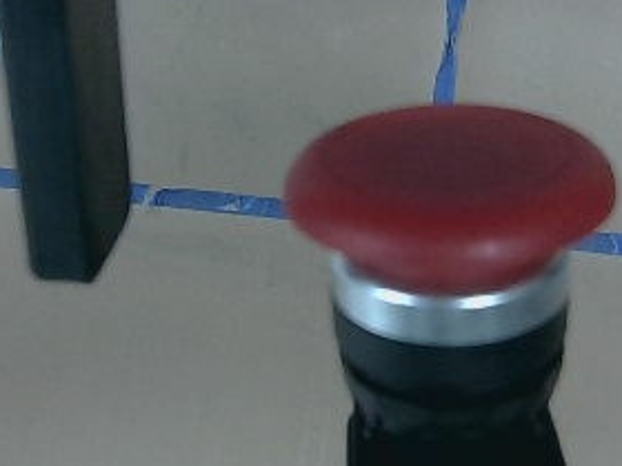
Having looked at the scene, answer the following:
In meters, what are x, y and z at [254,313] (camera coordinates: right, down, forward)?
(-0.026, 0.037, 0.470)

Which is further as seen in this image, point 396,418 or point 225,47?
point 225,47

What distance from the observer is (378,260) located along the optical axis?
0.391ft

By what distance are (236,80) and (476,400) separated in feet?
1.280

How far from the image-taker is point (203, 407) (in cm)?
46.3

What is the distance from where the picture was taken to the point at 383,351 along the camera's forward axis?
4.97 inches

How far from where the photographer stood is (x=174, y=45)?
51.2cm

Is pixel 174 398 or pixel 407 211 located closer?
pixel 407 211

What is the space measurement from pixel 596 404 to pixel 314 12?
230mm

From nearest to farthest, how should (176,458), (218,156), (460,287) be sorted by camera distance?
(460,287) < (176,458) < (218,156)

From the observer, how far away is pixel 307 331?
0.465 meters

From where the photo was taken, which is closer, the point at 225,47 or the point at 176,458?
the point at 176,458

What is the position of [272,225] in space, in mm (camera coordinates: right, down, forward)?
(-18, -4, 481)

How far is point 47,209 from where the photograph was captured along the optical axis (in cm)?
11.2

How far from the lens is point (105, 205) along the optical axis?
11.7 centimetres

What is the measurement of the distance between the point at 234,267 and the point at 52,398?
10.1 centimetres

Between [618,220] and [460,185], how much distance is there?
0.356 meters

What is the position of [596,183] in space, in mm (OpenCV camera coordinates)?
(34, -6, 119)

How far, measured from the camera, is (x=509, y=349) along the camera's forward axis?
0.407 ft

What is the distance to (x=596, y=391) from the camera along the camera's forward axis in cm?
43.8

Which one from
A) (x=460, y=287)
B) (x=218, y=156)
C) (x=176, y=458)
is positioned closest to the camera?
(x=460, y=287)

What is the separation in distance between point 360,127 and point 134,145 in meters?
0.378

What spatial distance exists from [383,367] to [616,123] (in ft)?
1.221
